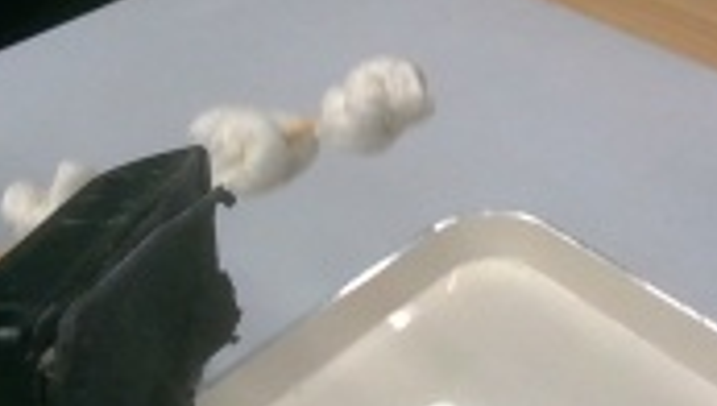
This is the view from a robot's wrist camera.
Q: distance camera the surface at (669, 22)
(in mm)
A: Maybe 471mm.
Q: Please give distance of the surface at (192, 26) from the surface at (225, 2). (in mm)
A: Roughly 29mm in a straight line.
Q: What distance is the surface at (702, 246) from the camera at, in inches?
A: The surface at (702, 246) sits about 12.5in away.
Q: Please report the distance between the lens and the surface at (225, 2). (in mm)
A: I'd estimate 523mm.
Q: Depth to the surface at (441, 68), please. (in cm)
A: It's about 43.5cm away.
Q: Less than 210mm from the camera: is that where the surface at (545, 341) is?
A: Nope
